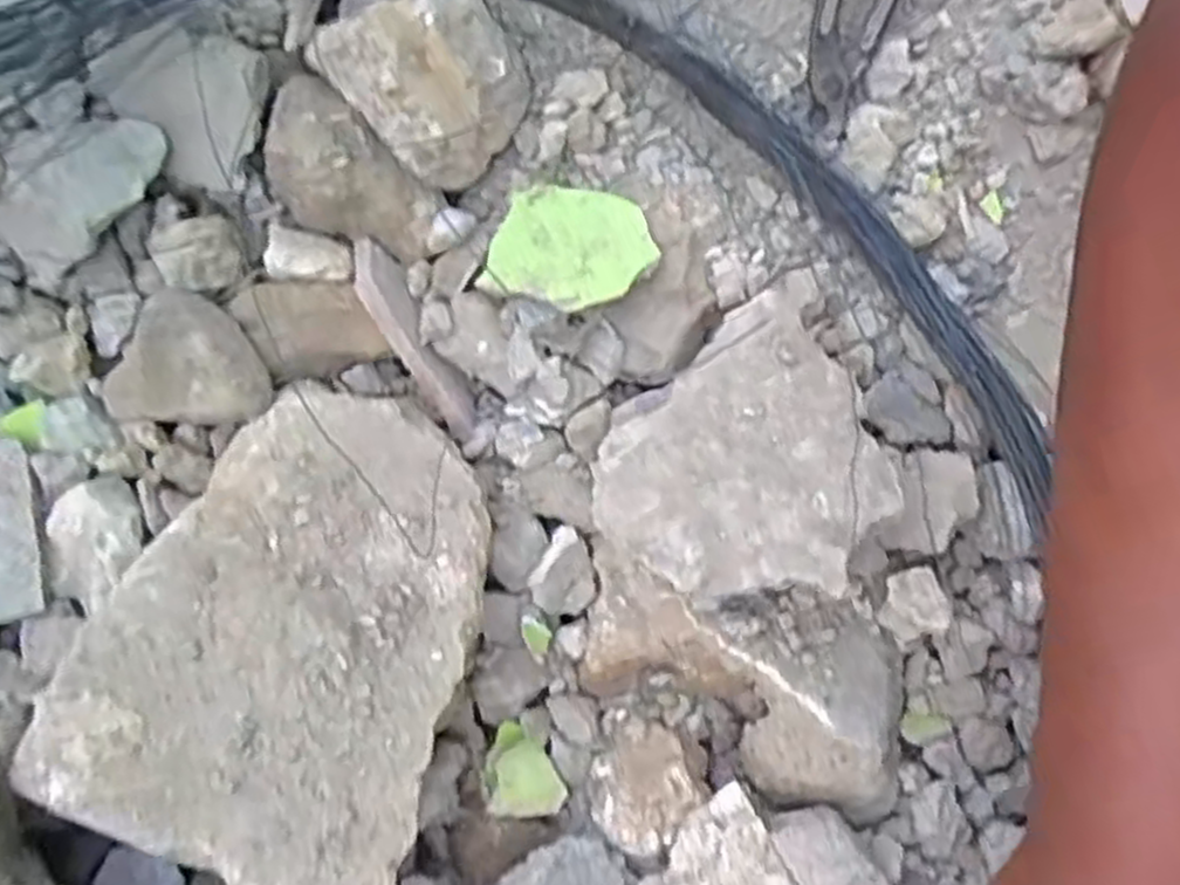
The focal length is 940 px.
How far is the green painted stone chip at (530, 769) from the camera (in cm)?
42.5
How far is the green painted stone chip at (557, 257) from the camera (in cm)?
43.7
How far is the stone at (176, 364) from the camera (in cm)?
42.3
